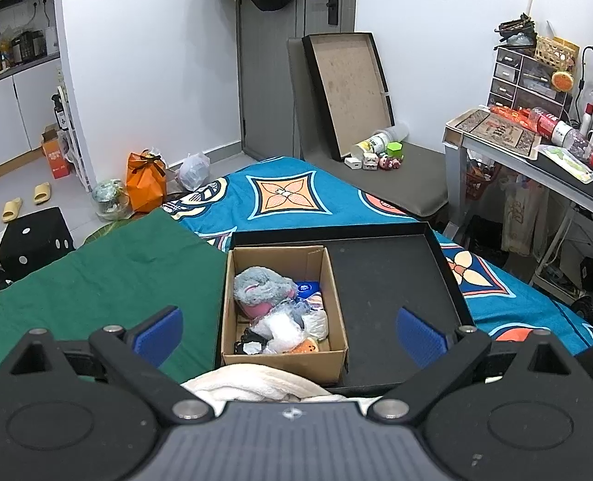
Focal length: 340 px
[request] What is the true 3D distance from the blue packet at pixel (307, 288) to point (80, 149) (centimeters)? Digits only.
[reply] 151.9
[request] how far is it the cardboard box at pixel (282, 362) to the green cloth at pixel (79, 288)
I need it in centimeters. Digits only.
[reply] 47.7
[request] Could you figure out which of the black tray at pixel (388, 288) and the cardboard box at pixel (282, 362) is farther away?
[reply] black tray
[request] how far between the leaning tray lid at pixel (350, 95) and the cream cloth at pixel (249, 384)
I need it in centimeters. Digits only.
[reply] 102.7
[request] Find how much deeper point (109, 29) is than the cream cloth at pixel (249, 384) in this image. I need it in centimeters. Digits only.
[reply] 79.3
